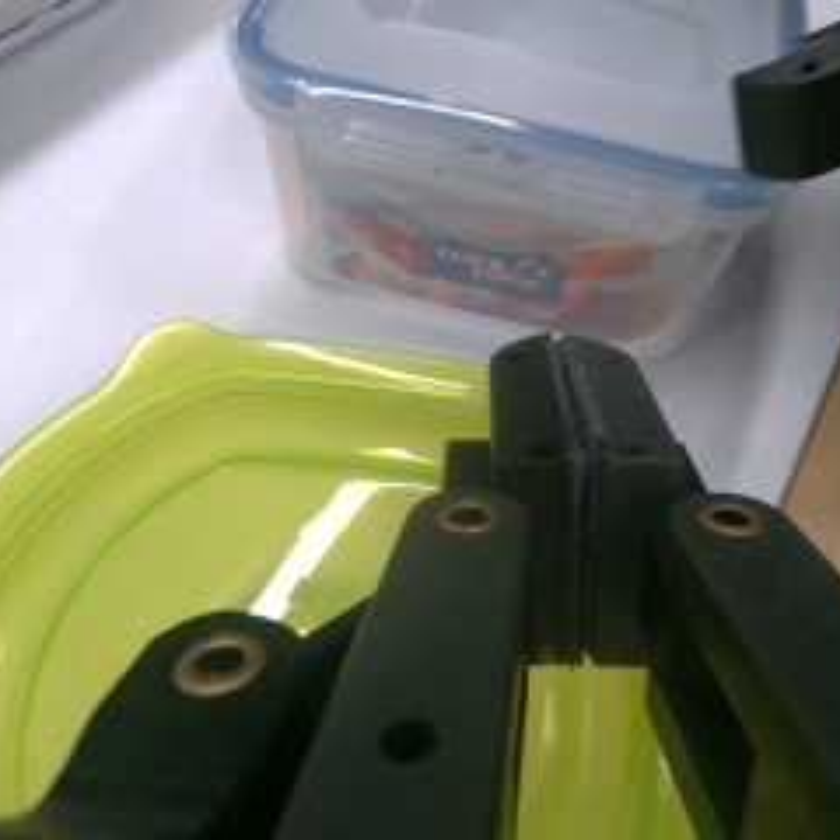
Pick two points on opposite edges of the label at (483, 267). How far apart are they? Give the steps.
Physical size ≈ 3.4 cm
Edges: (425, 257), (563, 282)
Size in pixels = √((563 - 425)² + (282 - 257)²) = 140 px
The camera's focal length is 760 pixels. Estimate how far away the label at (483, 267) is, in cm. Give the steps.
Depth = focal length × physical size / size in pixels = 760 × 3.4 / 140 = 18.5 cm
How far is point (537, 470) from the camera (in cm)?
8.9
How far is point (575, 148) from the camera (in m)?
0.149
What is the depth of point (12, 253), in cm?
20.5
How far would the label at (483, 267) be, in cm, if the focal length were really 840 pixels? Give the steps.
Depth = focal length × physical size / size in pixels = 840 × 3.4 / 140 = 20.4 cm
